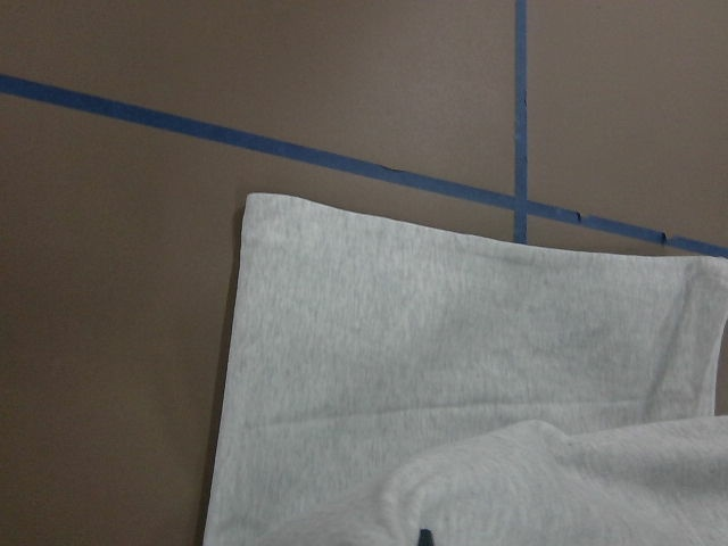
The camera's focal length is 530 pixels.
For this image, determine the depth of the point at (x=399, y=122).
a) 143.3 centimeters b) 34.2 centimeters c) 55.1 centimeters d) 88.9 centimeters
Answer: b
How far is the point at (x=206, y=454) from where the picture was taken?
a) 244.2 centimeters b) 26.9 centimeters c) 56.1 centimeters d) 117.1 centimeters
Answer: b
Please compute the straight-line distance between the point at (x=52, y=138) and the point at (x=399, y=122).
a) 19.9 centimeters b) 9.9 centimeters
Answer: a
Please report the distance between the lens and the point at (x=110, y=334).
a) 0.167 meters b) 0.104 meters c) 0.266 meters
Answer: c
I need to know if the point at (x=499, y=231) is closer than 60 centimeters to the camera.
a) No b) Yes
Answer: b
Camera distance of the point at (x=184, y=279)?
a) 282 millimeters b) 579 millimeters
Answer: a
